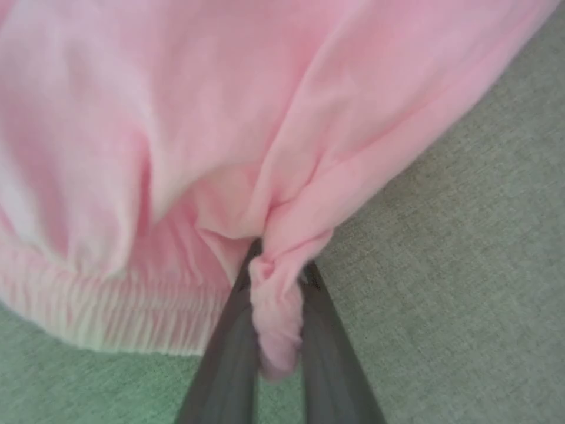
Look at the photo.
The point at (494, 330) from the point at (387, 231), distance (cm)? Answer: 5
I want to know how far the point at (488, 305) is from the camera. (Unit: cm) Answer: 10
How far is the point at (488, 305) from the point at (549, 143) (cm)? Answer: 7
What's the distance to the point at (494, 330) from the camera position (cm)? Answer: 10
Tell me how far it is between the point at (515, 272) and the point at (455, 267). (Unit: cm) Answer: 2
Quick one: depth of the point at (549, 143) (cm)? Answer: 10
